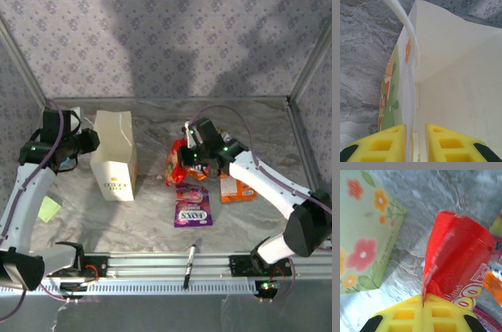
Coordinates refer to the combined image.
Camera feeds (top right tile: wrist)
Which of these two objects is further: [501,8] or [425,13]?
[501,8]

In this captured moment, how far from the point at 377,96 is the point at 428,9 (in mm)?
266

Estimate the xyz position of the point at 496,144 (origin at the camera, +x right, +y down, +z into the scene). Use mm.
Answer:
(90, 76, 160)

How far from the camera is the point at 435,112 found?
285 millimetres

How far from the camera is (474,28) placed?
0.151m

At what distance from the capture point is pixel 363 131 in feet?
0.996

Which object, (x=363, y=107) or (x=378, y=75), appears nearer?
(x=363, y=107)

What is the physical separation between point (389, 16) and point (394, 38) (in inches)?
3.12

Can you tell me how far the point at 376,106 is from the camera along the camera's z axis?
33.0 centimetres

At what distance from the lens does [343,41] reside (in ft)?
1.126

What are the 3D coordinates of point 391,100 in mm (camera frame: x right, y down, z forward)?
(-45, 29, 199)

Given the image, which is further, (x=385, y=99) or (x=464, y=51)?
(x=385, y=99)

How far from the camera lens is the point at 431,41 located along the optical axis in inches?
6.92

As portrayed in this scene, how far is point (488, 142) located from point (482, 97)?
56 mm

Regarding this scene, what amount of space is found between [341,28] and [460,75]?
341 mm

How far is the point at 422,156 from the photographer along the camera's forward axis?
0.321 m

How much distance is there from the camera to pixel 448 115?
24.8 centimetres
